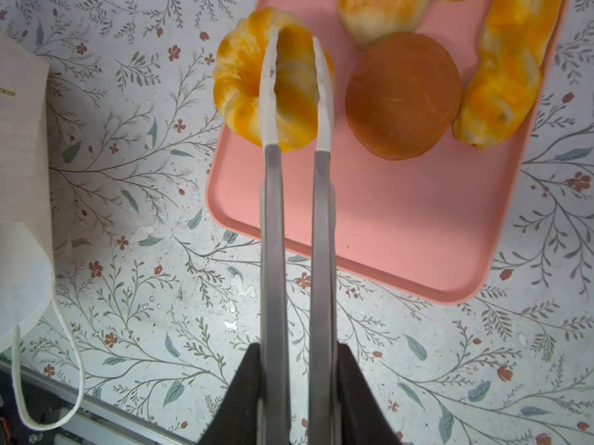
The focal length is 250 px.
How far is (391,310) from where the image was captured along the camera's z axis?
0.23 metres

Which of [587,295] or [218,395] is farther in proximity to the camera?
[218,395]

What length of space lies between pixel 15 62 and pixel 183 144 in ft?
0.56

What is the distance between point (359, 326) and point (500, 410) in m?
0.13

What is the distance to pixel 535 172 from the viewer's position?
21.4cm

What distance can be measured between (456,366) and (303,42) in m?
0.28

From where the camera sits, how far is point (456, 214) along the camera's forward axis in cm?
22.2

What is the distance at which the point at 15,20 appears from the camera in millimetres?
323

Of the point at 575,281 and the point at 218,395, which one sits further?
the point at 218,395

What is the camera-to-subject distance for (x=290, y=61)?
0.16 meters

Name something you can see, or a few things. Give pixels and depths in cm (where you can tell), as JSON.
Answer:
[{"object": "ring-shaped bread", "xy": [240, 77]}, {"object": "dark round bun", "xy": [403, 96], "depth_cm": 18.9}, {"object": "pink tray", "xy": [390, 215], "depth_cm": 23.2}]

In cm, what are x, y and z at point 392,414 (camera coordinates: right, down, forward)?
(8.8, 16.7, 23.3)

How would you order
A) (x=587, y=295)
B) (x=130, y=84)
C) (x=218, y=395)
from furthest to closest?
1. (x=130, y=84)
2. (x=218, y=395)
3. (x=587, y=295)

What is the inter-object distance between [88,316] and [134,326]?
0.06 meters

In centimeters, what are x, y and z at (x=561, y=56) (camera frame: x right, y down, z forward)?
(23.1, -13.7, 21.1)

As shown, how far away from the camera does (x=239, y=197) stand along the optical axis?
10.23 inches

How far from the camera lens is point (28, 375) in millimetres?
310

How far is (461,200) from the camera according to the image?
22.1cm
